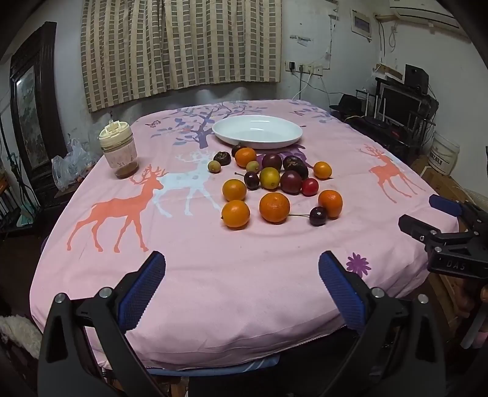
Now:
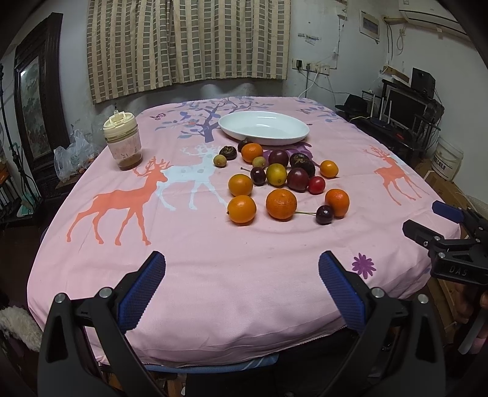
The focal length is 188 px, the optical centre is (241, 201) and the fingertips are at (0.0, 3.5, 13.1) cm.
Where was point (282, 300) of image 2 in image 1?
[278, 302]
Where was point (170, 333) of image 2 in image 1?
[170, 336]
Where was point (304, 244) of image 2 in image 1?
[298, 246]
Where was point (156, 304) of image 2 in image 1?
[155, 309]
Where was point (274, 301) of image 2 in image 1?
[270, 303]
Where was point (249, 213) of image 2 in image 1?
[242, 217]
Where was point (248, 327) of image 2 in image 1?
[244, 328]
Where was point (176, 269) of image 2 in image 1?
[174, 274]
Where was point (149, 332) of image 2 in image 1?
[149, 335]
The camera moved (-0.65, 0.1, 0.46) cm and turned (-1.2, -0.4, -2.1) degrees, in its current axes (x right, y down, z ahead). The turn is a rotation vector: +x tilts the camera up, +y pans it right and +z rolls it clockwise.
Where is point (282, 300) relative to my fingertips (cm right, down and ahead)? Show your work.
In image 1: (278, 302)
Lens distortion: too large to triangulate
Estimated depth: about 16.5 cm
Right of the camera: about 4.1 cm
Down from the camera: about 9.9 cm
From the fingertips = (right, down, depth) - fingertips = (4.1, 9.9, 16.5) - (0.0, 3.5, 13.1) = (4.1, 6.4, 3.4) cm
Between the fingers? no
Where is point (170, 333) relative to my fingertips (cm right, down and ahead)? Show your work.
In image 1: (170, 336)
Lens distortion: too large to triangulate
Estimated depth: about 14.0 cm
Right of the camera: about -6.9 cm
Down from the camera: about 12.9 cm
From the fingertips = (right, down, depth) - fingertips = (-6.9, 12.9, 14.0) - (0.0, 3.5, 13.1) = (-6.9, 9.4, 0.9) cm
Between the fingers? no
